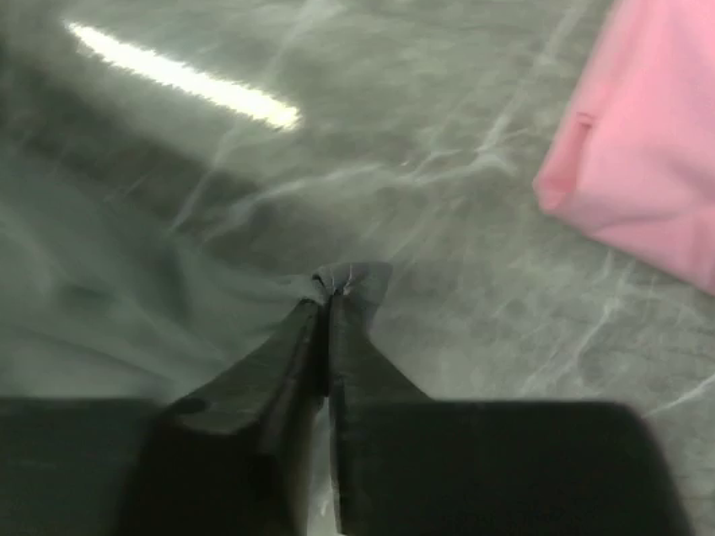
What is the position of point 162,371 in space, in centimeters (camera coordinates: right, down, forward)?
(-11.5, 6.0, 31.1)

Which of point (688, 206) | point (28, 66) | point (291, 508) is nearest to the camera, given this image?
point (291, 508)

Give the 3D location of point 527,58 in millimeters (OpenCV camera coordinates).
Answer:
(86, -106, 265)

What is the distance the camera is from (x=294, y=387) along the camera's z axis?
87mm

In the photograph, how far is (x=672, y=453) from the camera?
0.298m

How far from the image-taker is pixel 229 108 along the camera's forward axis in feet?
0.934

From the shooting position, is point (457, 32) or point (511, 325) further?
point (511, 325)

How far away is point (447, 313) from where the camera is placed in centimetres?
29.5

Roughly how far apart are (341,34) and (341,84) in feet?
0.084

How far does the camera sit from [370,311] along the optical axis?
29.7cm

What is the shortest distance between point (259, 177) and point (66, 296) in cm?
13.4

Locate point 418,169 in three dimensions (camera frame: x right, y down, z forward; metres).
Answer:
(0.032, -0.053, 0.281)

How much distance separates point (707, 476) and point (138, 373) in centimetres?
32.7

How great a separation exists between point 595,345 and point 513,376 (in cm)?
4.7

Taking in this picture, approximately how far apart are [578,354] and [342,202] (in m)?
0.153

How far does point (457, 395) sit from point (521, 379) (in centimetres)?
3.7

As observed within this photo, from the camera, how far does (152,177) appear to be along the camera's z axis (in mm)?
296

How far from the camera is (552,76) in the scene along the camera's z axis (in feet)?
0.872

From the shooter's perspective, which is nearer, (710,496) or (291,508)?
(291,508)

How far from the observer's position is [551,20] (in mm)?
261

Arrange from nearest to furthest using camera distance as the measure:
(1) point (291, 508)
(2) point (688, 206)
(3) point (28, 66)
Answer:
1. (1) point (291, 508)
2. (2) point (688, 206)
3. (3) point (28, 66)

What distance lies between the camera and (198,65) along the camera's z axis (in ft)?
0.924

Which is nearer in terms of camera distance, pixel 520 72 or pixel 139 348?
pixel 520 72
